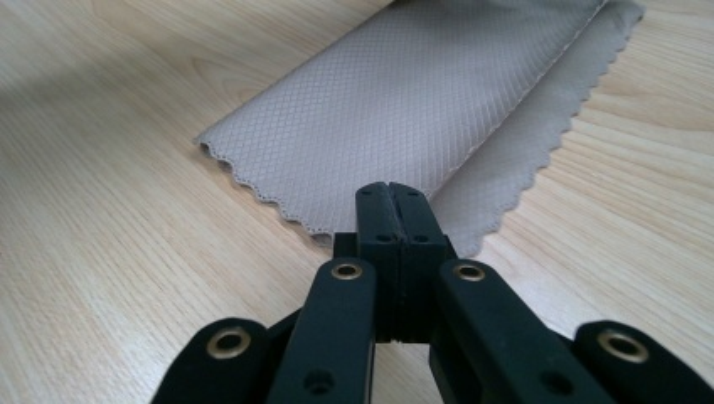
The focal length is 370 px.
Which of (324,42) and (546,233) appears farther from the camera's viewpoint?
(324,42)

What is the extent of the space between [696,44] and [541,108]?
0.112m

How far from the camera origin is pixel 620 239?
13.1cm

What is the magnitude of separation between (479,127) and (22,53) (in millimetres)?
268

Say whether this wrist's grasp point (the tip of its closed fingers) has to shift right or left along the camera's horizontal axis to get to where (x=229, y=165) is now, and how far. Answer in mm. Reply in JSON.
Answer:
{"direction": "left", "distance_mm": 63}

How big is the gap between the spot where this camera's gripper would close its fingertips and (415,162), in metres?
0.047

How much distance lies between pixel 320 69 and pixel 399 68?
0.134 feet

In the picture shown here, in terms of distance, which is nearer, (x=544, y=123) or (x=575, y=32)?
(x=544, y=123)

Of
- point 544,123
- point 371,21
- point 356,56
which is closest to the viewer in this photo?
point 544,123

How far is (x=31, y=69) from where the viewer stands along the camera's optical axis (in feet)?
0.686

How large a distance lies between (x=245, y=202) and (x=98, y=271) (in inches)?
2.24

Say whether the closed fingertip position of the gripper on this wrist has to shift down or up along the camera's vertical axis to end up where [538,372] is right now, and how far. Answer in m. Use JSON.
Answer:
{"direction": "down", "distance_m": 0.016}

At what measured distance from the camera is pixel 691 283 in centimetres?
12.1

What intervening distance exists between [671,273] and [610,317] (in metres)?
0.030

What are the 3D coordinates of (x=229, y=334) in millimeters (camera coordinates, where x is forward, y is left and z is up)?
(60, 21, -22)

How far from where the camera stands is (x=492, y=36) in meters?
0.209

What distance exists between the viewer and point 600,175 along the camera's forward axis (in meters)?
0.149

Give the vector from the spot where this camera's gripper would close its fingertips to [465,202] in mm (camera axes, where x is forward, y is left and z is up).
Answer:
(26, -33, 6)

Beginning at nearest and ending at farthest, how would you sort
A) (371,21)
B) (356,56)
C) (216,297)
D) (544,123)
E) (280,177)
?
(216,297) < (280,177) < (544,123) < (356,56) < (371,21)

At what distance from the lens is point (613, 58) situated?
0.198m

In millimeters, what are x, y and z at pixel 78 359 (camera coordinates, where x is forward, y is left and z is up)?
(114, 87, -49)

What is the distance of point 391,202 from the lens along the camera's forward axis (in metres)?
0.096

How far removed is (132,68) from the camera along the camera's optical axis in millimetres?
207

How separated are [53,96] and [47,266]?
11.1cm

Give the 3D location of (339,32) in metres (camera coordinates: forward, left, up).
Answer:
(0.222, 0.010, 0.103)

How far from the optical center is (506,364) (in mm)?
50

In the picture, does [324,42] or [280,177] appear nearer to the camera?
[280,177]
